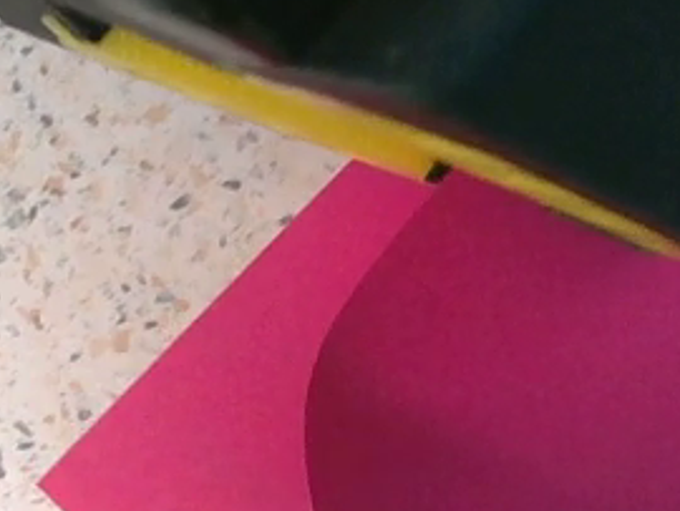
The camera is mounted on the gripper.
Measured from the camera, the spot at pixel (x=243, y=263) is 15 cm away.
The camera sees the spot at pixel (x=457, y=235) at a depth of 15 cm.
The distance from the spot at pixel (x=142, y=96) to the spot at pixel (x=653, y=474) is 10 cm.
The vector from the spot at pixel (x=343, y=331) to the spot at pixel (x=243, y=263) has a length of 2 cm.
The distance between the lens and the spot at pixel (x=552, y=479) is 14 cm.
